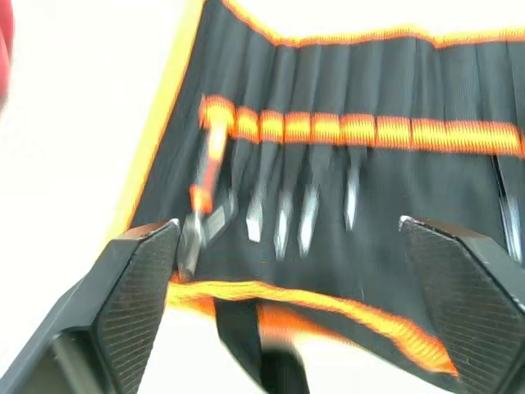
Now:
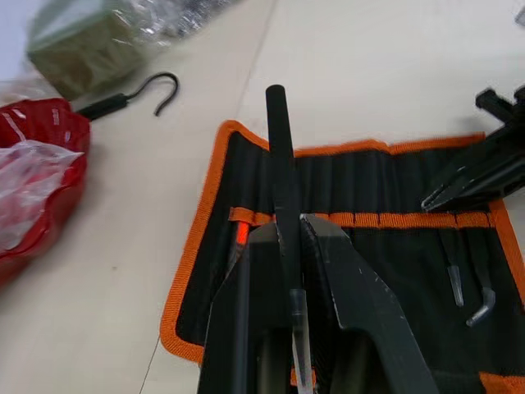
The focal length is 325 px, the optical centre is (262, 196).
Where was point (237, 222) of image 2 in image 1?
[211, 121]
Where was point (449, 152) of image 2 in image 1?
[523, 42]
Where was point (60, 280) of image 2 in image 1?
out of view
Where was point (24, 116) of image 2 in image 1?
out of view
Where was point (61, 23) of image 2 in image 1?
out of view
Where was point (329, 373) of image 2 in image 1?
on the gripper
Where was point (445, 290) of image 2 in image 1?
[497, 232]
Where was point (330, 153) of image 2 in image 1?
[349, 36]
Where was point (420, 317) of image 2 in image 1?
hidden
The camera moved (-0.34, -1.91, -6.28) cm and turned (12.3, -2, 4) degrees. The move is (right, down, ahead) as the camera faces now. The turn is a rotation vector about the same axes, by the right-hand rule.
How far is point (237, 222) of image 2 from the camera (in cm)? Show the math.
In image 1: (211, 121)
Lens distortion: small
Corrected for the turn = (211, 121) rotated by (-12.3, 2, -4) degrees = (221, 195)
Parallax in y = 195 - 222 = -27 px
Pixels from centre = 195 - 196 = -1 px
Depth = (focal length * move down - pixels from centre * move ahead) / parallax = (325 * (-1.91) - (-1) * (-6.28)) / (-27) = (-620.75 - 6.28) / (-27) = -627.03 / (-27) = 23.2 cm
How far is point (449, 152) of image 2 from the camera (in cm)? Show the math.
In image 1: (523, 42)
Lens distortion: small
Corrected for the turn = (523, 42) rotated by (-12.3, 2, -4) degrees = (512, 101)
Parallax in x = 512 - 449 = 63 px
Pixels from centre = 512 - 262 = 250 px
Depth = (focal length * move right - pixels from centre * move ahead) / parallax = (325 * (-0.34) - 250 * (-6.28)) / 63 = (-110.5 - (-1570)) / 63 = 1459.5 / 63 = 23.2 cm
